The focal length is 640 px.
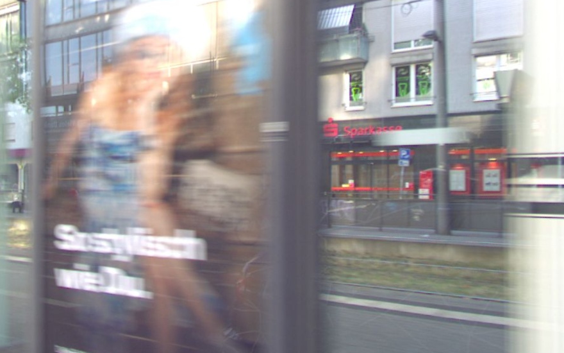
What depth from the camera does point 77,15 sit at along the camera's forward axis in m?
2.51

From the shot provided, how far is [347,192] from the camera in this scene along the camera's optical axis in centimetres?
209

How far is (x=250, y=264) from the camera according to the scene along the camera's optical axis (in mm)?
12173

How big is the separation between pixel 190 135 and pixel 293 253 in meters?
12.3

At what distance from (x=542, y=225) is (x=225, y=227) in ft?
53.3

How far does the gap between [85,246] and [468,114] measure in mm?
14307

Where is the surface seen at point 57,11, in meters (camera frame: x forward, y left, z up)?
(2.64, 0.97, 0.70)

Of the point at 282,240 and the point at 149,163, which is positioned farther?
the point at 282,240

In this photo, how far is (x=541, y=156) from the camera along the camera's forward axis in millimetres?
1778

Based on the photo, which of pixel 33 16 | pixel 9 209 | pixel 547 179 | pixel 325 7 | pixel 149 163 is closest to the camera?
pixel 547 179

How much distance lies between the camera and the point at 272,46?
2105mm

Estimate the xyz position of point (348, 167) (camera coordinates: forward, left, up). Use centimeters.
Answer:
(206, -20, 3)

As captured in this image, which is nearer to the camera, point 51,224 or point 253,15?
point 253,15

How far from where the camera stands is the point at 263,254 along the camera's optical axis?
44.9ft

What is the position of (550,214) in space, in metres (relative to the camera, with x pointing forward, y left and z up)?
(1.77, -0.65, -0.09)

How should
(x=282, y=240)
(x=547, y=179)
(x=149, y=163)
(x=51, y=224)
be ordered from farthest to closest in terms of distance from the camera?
(x=51, y=224) → (x=282, y=240) → (x=149, y=163) → (x=547, y=179)

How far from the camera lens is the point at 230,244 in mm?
15856

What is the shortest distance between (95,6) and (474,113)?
144 centimetres

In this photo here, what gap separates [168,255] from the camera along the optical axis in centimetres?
1341

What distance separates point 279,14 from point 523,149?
2.62 ft

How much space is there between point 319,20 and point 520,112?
2.04 ft

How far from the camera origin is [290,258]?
527 inches

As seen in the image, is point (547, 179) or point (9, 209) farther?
point (9, 209)
